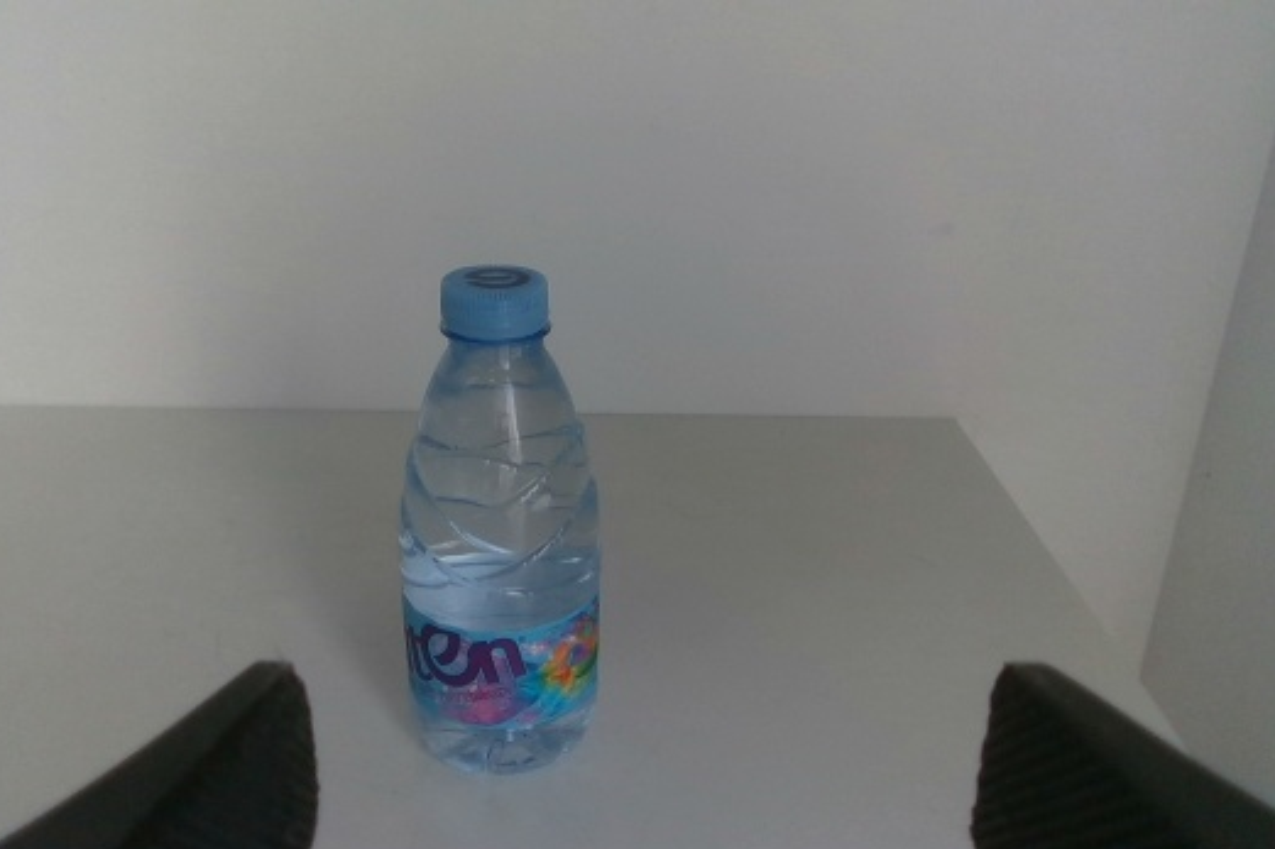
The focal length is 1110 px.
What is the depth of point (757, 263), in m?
0.623
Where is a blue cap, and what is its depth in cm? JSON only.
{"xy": [493, 294], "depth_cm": 31.8}
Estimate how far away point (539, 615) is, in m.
0.343
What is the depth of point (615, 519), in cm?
54.2
